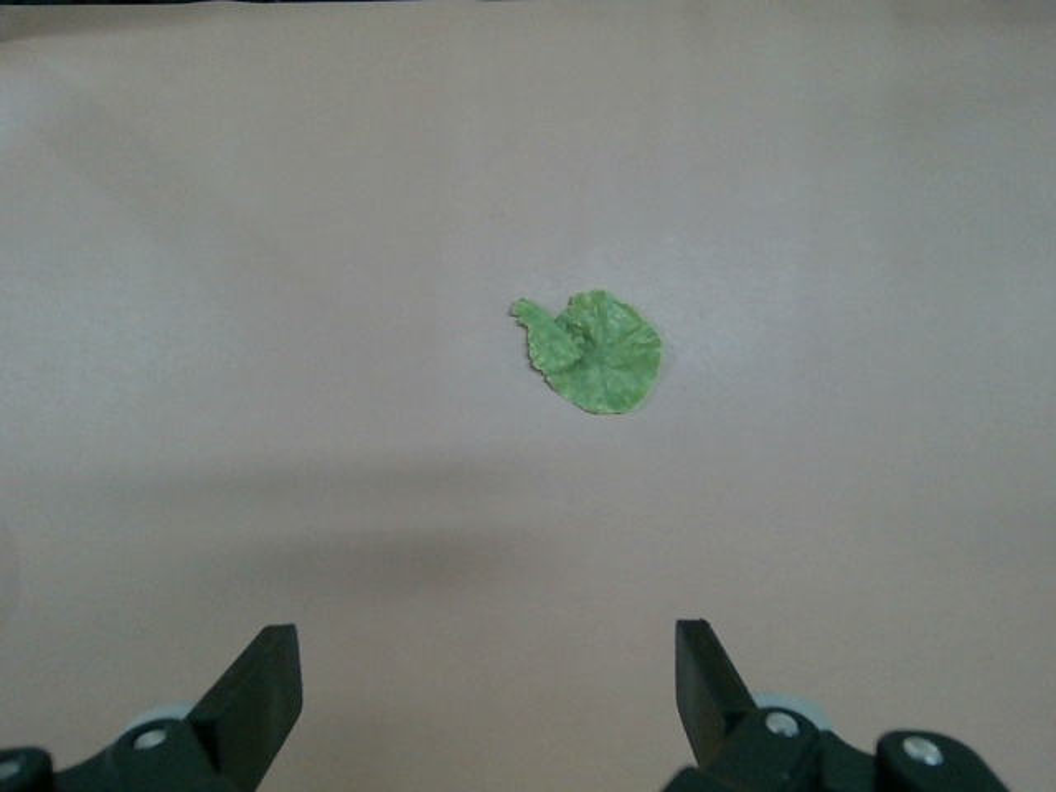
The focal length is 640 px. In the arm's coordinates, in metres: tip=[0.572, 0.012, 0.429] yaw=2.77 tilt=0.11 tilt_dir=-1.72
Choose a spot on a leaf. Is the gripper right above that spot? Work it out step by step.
Leaf: at (593, 350)
Going straight down, the gripper lands at: (527, 457)
Offset right in the image ≈ 0.063 m
Offset up in the image ≈ 0.098 m
Image right, in the arm's axes = (cos(yaw), sin(yaw)) = (cos(2.77), sin(2.77)) = (-0.932, 0.363)
Image up, in the arm's axes = (-sin(yaw), cos(yaw)) = (-0.363, -0.932)
Move = offset right * image right + offset up * image up = 0.063 * (-0.932, 0.363) + 0.098 * (-0.363, -0.932) = (-0.094, -0.068) m
Goal = tip + move = (0.572, 0.012) + (-0.094, -0.068) = (0.478, -0.056) m
Distance to move = sqrt((-0.094)^2 + (-0.068)^2) = 0.116 m
Lined up (within 0.02 m)? 0.116 >= 0.02, so no
